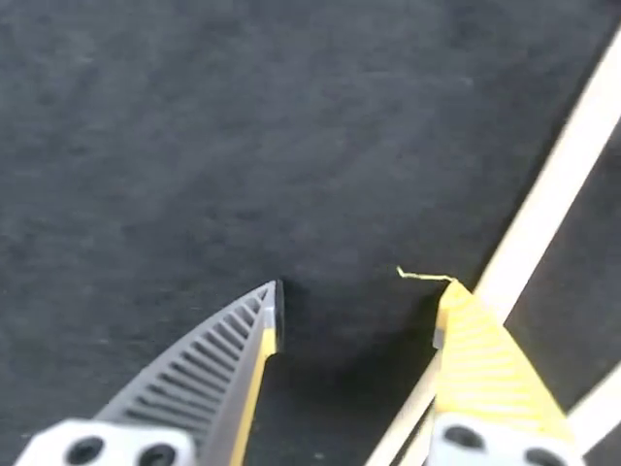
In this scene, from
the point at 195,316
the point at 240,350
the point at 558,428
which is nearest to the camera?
the point at 558,428

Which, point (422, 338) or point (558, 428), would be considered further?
point (422, 338)

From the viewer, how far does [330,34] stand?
0.339 ft

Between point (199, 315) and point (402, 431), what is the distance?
76mm

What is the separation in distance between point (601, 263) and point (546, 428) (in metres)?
0.070

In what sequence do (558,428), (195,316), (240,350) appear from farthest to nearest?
(195,316)
(240,350)
(558,428)

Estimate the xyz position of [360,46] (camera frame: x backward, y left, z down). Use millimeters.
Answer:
(-105, -14, -43)

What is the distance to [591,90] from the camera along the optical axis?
0.363ft

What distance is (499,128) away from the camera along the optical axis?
11.3 centimetres

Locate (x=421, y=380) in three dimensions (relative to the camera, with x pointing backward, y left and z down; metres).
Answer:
(-0.138, -0.038, 0.048)

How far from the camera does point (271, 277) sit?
0.124 meters

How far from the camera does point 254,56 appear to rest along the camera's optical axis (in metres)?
0.104

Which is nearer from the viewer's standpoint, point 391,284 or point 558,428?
point 558,428

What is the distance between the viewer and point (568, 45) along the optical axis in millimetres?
107

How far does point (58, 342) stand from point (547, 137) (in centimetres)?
14.5

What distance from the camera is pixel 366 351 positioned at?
13.4 centimetres

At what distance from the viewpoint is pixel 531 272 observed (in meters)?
0.128

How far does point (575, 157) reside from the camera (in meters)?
0.116

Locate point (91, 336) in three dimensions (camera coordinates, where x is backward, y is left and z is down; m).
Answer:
(-0.127, 0.060, 0.031)

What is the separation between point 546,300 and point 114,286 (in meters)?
0.124

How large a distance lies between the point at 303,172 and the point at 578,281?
0.286 feet

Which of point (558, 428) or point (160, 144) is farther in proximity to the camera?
point (160, 144)

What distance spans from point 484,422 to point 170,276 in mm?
84
